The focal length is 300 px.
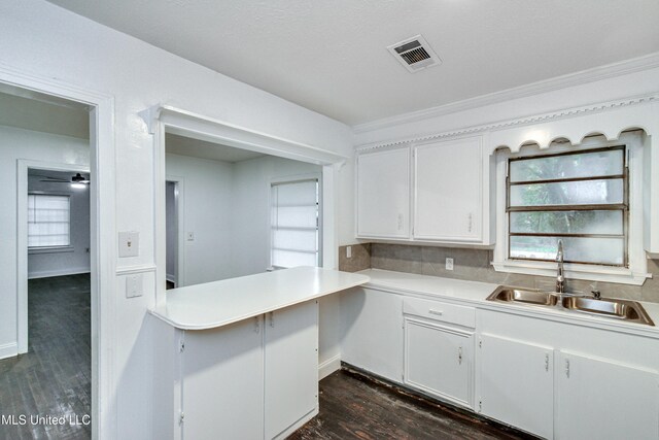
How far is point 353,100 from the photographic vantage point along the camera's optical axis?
252cm

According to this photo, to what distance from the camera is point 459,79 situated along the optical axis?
2127mm

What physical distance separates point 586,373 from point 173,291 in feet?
8.82

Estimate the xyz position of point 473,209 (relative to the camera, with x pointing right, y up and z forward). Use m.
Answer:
(1.20, 0.09, 2.49)

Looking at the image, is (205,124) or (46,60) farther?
(205,124)

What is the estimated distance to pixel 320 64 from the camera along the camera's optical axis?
1.93m

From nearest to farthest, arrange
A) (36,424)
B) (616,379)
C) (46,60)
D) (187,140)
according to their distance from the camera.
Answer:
(46,60)
(616,379)
(36,424)
(187,140)

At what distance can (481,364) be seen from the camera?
7.14 feet

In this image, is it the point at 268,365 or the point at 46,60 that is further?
the point at 268,365

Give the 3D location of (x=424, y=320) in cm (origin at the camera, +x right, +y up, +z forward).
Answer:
(79, -83, 246)

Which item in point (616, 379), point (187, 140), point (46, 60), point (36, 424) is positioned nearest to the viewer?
point (46, 60)

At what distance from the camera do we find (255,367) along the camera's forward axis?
6.07ft

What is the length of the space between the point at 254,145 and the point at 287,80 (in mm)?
529

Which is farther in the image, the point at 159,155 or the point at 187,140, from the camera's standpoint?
the point at 187,140

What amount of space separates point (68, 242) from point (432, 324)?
8932mm

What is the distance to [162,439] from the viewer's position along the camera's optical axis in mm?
1601

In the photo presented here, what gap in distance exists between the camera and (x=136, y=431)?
1.66 metres

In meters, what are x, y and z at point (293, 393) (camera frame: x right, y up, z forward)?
(-0.25, -1.22, 2.10)

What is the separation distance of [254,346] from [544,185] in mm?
2577

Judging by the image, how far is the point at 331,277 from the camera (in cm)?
264

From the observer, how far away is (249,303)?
1.80 metres

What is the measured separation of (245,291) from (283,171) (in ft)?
7.97

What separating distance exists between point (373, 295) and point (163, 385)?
177 cm
